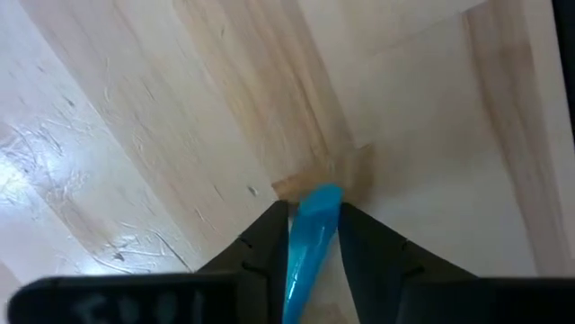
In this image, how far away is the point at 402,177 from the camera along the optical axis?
0.295 ft

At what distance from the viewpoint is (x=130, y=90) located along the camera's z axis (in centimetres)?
8.7

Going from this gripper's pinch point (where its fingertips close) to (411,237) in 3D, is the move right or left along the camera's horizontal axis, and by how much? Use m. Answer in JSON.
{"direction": "right", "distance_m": 0.031}

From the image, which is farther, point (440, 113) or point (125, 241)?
point (125, 241)

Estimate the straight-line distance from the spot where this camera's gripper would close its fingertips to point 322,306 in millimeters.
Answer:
38

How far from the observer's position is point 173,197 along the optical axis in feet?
0.331

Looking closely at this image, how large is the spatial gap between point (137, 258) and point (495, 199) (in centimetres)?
13.0

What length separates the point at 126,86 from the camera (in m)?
0.086

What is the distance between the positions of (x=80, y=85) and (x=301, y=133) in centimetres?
6.9

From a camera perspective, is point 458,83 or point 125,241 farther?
point 125,241

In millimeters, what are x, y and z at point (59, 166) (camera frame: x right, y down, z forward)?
(-80, 1, 100)

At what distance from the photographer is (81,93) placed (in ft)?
0.290

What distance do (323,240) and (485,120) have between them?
0.060m

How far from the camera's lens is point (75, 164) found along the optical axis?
9.9cm

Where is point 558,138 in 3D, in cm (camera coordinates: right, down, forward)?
(7.5, -0.7, 8.1)

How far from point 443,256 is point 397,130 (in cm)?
5.0

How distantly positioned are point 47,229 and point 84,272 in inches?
0.91

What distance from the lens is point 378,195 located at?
9.3cm

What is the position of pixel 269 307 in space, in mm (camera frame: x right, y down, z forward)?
(-5, 32, 65)

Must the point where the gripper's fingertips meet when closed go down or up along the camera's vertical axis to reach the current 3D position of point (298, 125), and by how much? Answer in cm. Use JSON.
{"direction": "up", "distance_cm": 3.1}

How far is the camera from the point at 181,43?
0.262ft

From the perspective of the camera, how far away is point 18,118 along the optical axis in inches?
3.70

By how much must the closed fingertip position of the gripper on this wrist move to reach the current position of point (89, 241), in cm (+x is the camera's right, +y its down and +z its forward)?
(-8.9, 1.1, 0.4)

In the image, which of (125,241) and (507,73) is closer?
(507,73)

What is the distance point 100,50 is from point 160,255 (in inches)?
2.92
